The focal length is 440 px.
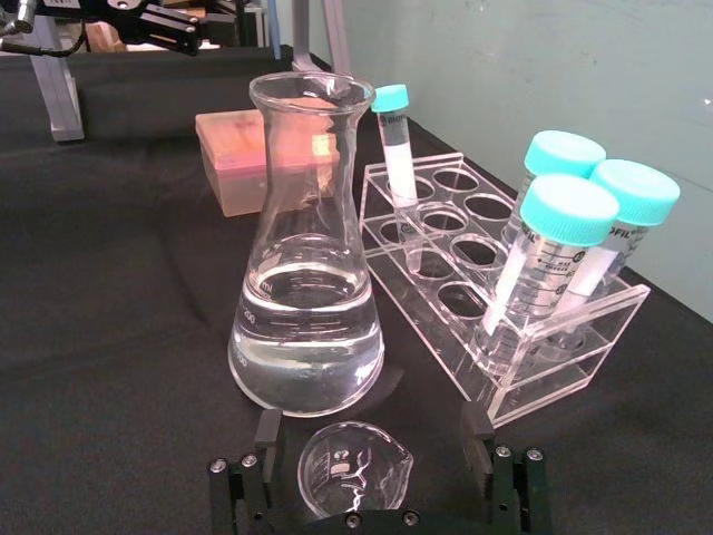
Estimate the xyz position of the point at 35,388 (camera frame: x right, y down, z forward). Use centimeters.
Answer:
(-16.5, 6.2, 22.4)

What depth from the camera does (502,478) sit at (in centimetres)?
12.4

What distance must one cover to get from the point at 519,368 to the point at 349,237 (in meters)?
0.104

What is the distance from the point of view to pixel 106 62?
0.619 meters

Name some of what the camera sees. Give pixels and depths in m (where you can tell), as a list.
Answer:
- large conical flask (306,336): 0.200 m
- small glass beaker (353,474)

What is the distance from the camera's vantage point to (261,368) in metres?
0.207

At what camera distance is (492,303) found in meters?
0.210

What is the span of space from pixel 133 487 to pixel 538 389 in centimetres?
20.6

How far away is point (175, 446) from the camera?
20.6 centimetres

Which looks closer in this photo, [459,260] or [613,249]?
[613,249]

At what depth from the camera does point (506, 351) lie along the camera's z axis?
0.209m

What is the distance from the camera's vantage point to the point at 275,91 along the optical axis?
0.160m

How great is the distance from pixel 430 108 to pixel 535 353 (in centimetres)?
82.8

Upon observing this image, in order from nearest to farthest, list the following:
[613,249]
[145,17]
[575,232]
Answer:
[575,232] → [613,249] → [145,17]

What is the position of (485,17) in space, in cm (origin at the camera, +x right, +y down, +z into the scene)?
(22.4, -43.2, 74.8)

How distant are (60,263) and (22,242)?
42mm

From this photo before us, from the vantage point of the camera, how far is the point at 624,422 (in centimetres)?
23.9

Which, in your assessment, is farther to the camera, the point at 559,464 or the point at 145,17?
the point at 145,17
